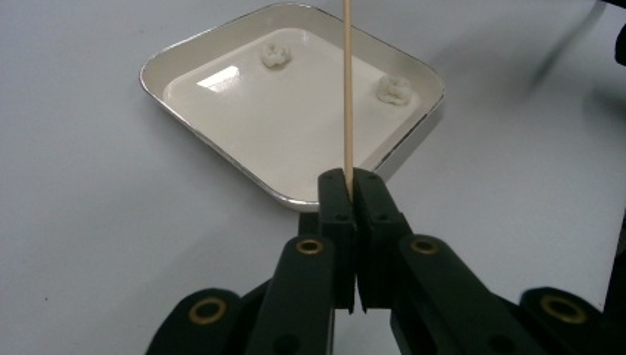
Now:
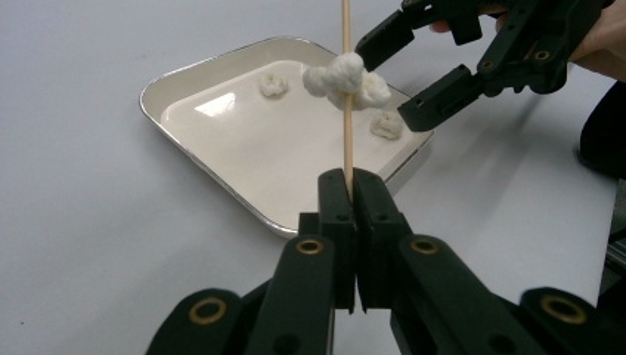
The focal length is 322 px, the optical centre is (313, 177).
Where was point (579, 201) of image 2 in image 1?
[596, 162]
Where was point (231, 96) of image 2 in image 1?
[233, 69]
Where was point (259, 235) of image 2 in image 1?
[269, 209]
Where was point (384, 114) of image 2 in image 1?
[391, 80]
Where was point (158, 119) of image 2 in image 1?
[161, 96]
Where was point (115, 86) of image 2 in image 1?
[115, 64]
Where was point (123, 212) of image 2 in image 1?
[133, 191]
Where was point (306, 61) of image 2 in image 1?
[308, 28]
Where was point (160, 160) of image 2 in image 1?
[165, 138]
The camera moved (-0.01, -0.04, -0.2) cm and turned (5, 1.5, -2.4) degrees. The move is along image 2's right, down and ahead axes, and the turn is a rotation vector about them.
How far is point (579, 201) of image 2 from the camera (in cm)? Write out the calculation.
Match in image 1: (596, 162)
Lens distortion: small
Without the rotation = (596, 162) rotated by (-5, -1.5, 2.4) degrees = (582, 202)
Parallax in x = 582 - 579 = 3 px, too small to triangulate
Depth by eye ≈ 21.7 cm
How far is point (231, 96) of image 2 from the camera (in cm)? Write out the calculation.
Match in image 1: (233, 69)
Lens distortion: small
Without the rotation = (233, 69) rotated by (-5, -1.5, 2.4) degrees = (230, 96)
Parallax in x = 230 - 231 = -1 px, too small to triangulate
Depth by eye ≈ 22.8 cm
